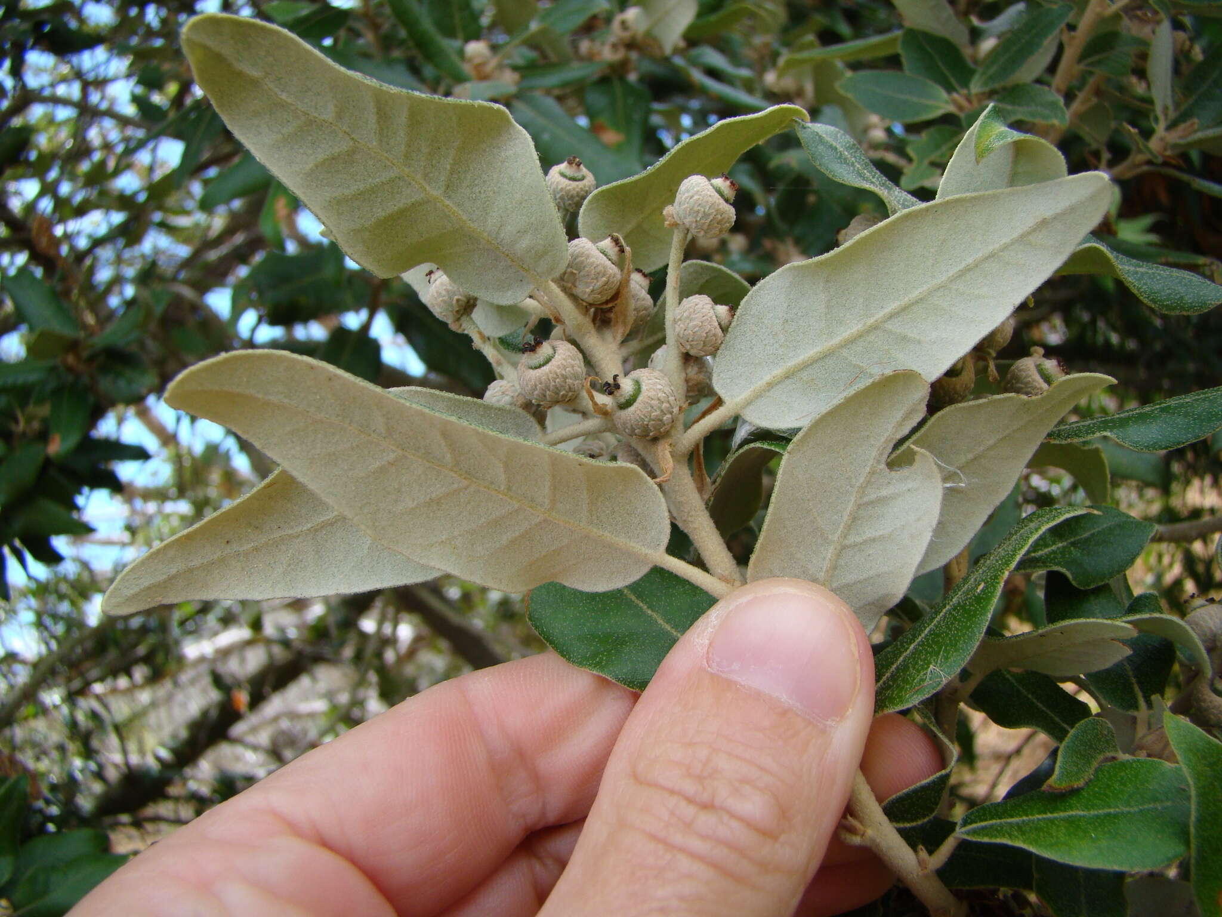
Q1. distance from the acorn at column 643, row 403 to pixel column 813, row 507 in inches? Return JSON.
A1. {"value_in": 0.9}

Q2. What distance is the glossy dark leaf at column 1096, row 819 from the camera at in inches? Return JSON.
A2. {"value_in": 4.8}

Q3. I want to know how far the acorn at column 643, row 403 is from the camera. Answer in inches. Return JSON.
A3. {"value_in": 5.2}

Q4. Give me the range from the camera to pixel column 643, row 617. Answer in inches. Return JSON.
A4. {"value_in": 5.9}

Q5. How far is pixel column 567, row 259 from where the picture was taken in inches? Return JSON.
A5. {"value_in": 5.3}

